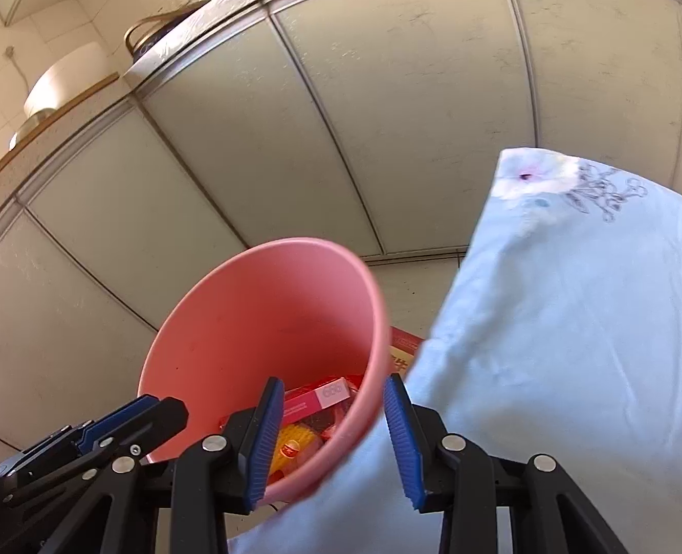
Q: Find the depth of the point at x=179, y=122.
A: 58.5 centimetres.
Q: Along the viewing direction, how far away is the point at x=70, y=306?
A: 40.1 centimetres.
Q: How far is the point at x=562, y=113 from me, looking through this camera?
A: 41.3 centimetres.
